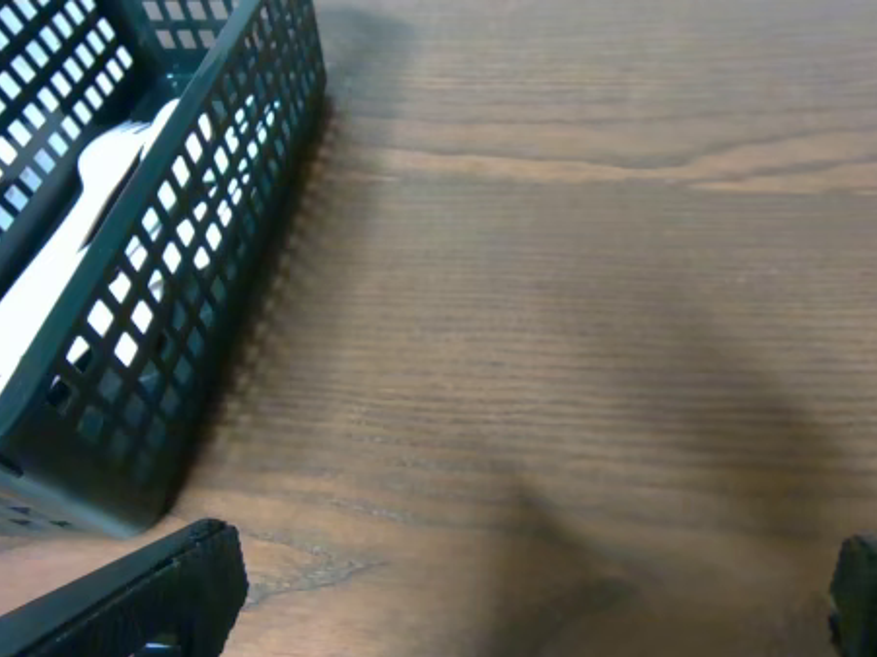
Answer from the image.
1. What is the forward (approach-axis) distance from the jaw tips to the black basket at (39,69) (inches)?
9 inches.
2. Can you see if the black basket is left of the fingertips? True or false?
True.
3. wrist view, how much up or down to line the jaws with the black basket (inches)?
3 inches up.
